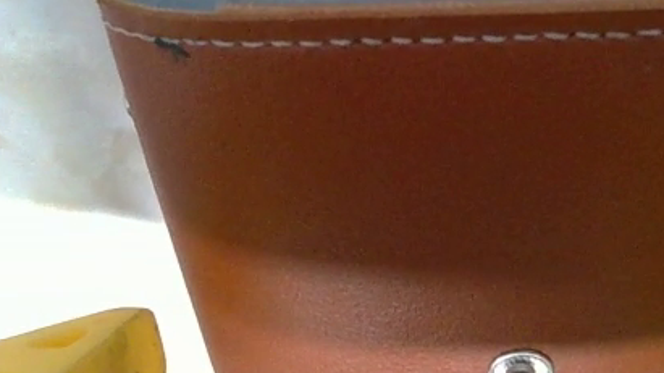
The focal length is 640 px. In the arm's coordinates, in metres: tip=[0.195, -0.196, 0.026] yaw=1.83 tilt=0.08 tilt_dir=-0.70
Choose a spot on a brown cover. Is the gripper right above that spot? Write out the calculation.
Brown cover: at (411, 191)
Spot straight below the gripper: (426, 343)
Offset right in the picture ~ -0.002 m
Offset up in the picture ~ 0.033 m
Picture right, in the arm's axes = (cos(yaw), sin(yaw)) = (cos(1.83), sin(1.83)) = (-0.256, 0.967)
Picture up, in the arm's axes = (-sin(yaw), cos(yaw)) = (-0.967, -0.256)
Move = offset right * picture right + offset up * picture up = -0.002 * (-0.256, 0.967) + 0.033 * (-0.967, -0.256) = (-0.031, -0.010) m
Target = tip + move = (0.195, -0.196) + (-0.031, -0.010) = (0.164, -0.206) m
Distance to move = sqrt((-0.031)**2 + (-0.010)**2) = 0.033 m
Lined up (within 0.02 m)? 0.033 >= 0.02, so no
